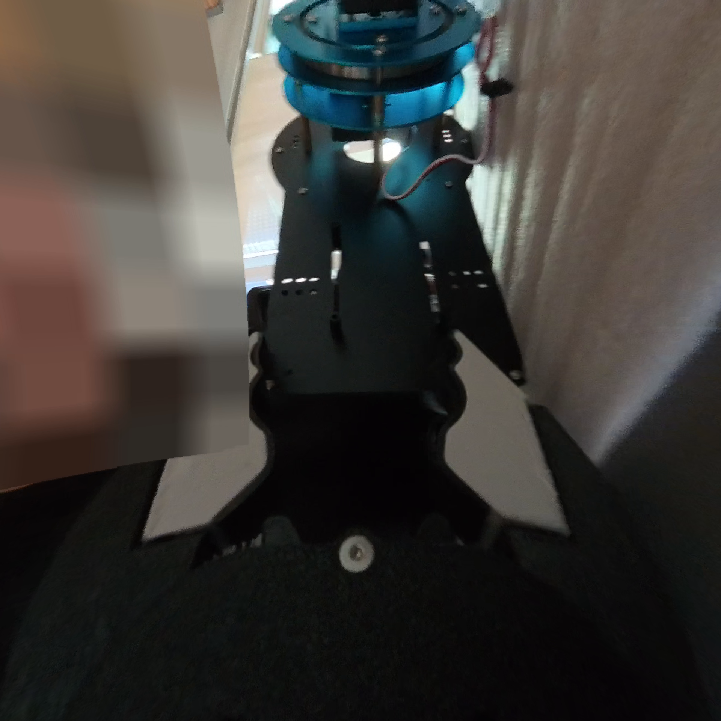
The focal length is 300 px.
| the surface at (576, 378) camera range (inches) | 3.7 |
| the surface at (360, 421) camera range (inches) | 6.8 |
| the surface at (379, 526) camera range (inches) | 7.8 |
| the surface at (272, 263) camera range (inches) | 88.7 |
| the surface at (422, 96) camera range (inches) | 7.2 |
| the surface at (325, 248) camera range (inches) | 7.4 |
